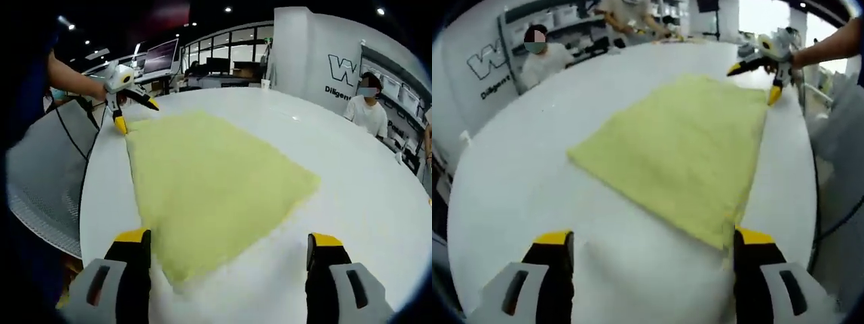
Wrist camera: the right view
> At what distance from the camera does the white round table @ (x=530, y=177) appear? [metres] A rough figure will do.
0.19 metres
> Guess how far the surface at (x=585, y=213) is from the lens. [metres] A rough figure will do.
0.15 metres
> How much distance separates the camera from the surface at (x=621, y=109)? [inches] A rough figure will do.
11 inches
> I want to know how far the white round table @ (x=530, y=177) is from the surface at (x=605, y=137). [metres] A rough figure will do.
0.13 metres
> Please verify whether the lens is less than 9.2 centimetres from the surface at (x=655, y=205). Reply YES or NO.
NO
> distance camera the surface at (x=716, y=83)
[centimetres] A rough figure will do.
33 centimetres
